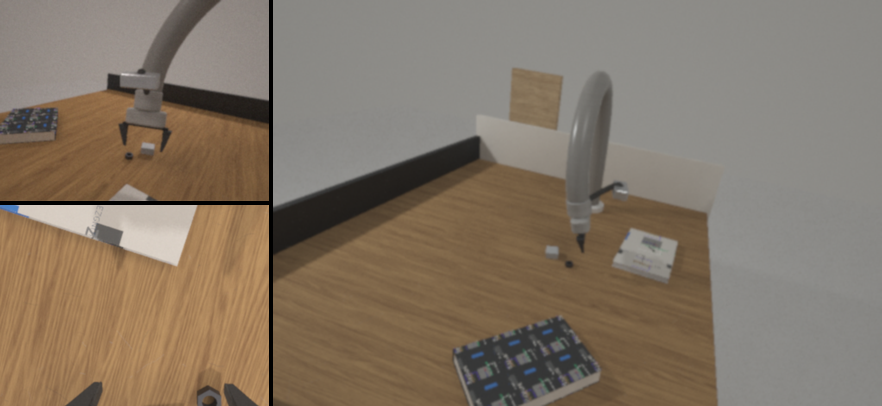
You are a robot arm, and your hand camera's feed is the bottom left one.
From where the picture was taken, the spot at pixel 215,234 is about 0.188 metres away.
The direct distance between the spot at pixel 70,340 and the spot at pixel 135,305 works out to 0.066 metres.
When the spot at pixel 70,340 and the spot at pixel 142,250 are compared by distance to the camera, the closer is the spot at pixel 142,250.
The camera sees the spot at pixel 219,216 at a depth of 0.187 metres.
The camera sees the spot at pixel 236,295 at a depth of 0.189 metres.
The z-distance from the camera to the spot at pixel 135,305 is 0.204 metres.
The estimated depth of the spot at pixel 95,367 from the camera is 0.214 metres.
